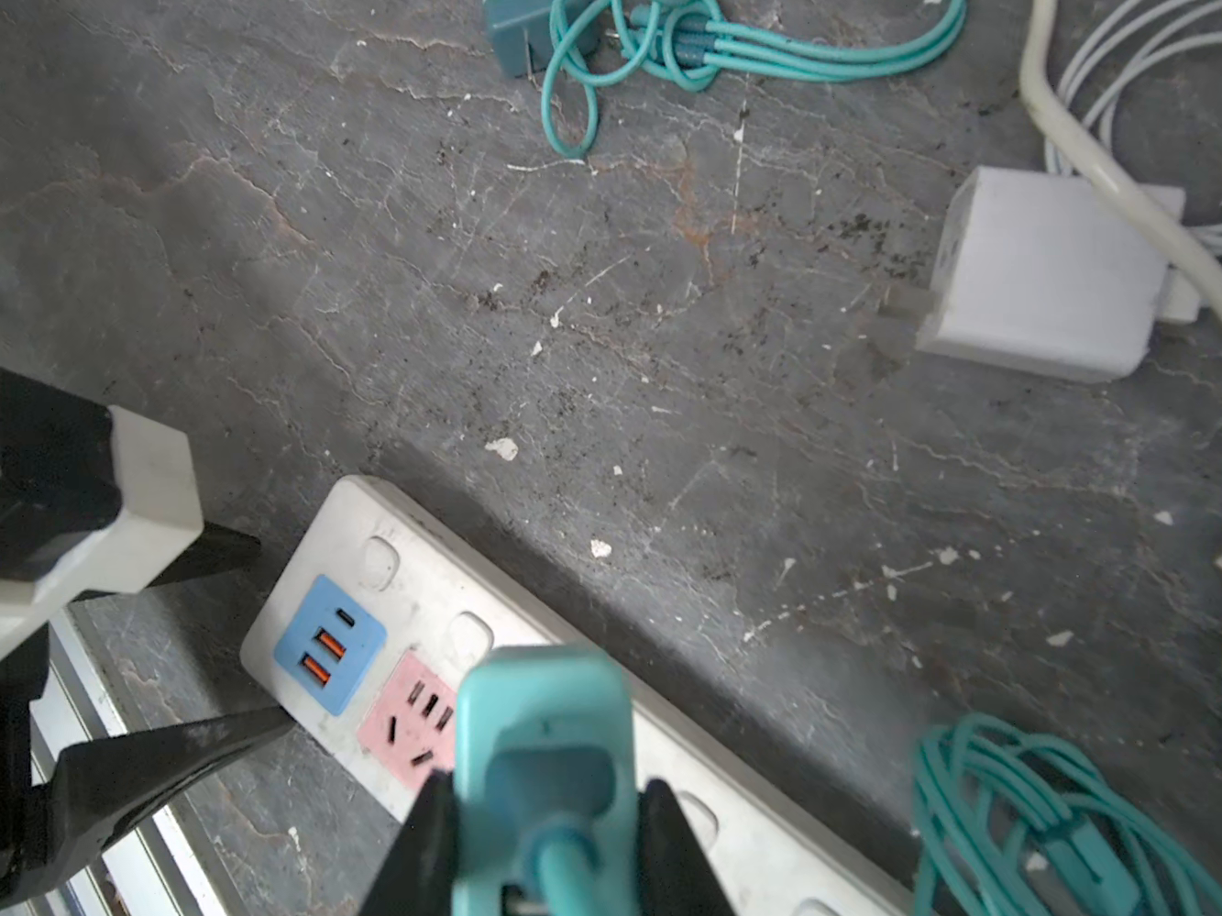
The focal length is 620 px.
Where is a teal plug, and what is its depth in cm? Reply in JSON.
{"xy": [542, 740], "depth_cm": 8.6}
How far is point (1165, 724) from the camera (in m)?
0.179
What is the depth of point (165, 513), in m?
0.142
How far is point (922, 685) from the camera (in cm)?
19.5
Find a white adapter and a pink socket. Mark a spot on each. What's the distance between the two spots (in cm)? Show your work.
White adapter: pixel (1037, 285), depth ≈ 17.4 cm
Pink socket: pixel (402, 718), depth ≈ 20.6 cm
Offset across the image ≈ 22.7 cm
Depth offset = 20.6 - 17.4 = 3.2 cm
Straight-line distance = √(offset across the image² + depth offset²) = √(22.7² + 3.2²) = 22.9 cm
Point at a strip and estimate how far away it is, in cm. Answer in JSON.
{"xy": [522, 609], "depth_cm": 20.2}
